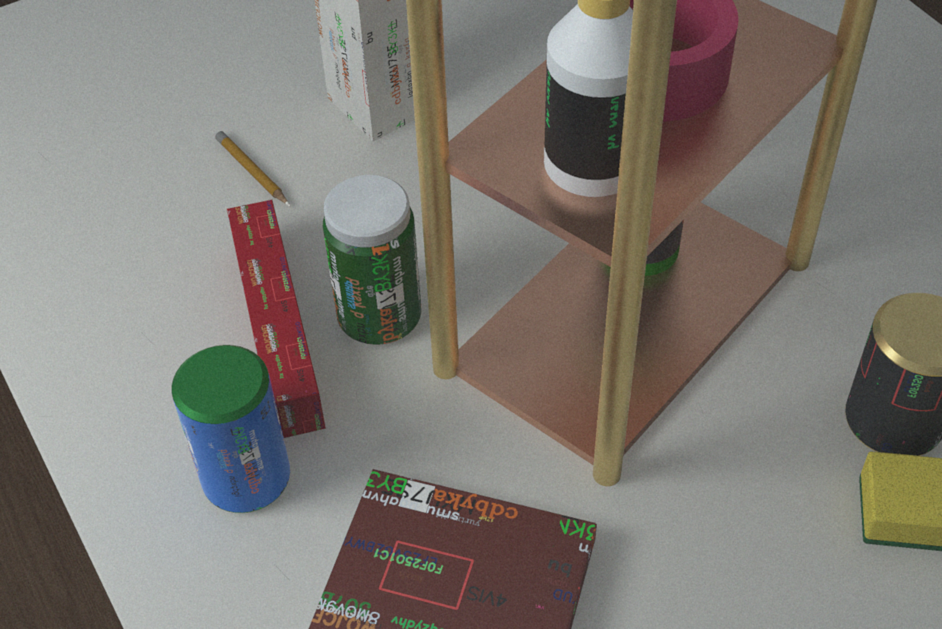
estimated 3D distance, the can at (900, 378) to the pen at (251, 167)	23.1 inches
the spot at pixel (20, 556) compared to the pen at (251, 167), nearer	the pen at (251, 167)
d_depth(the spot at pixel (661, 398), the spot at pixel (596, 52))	10.0 inches
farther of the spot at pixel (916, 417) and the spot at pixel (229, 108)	the spot at pixel (229, 108)
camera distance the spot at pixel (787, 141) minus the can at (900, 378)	11.2 inches
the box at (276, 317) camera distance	41.1 inches
